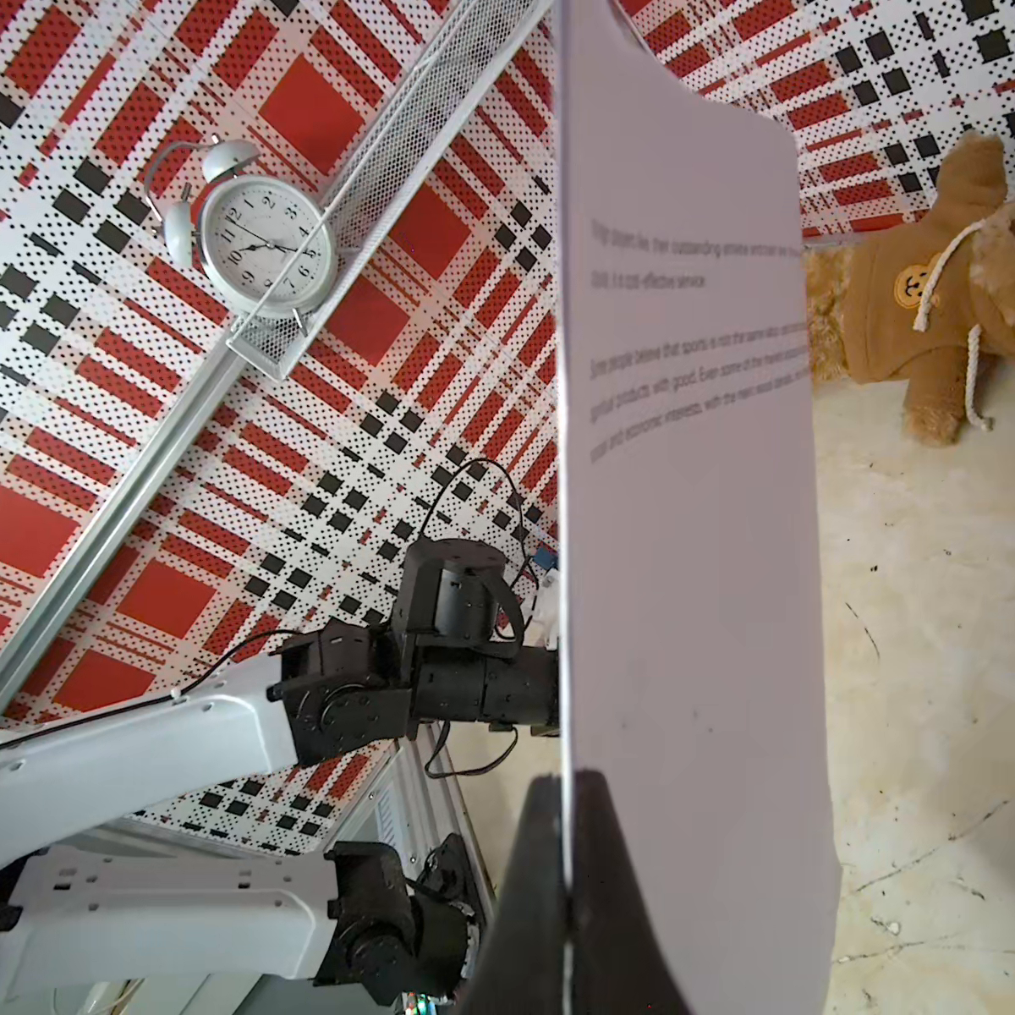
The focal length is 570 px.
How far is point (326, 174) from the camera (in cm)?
57.9
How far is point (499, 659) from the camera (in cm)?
43.0
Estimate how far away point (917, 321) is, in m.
0.423
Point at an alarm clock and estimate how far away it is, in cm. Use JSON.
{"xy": [260, 230], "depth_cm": 50.0}
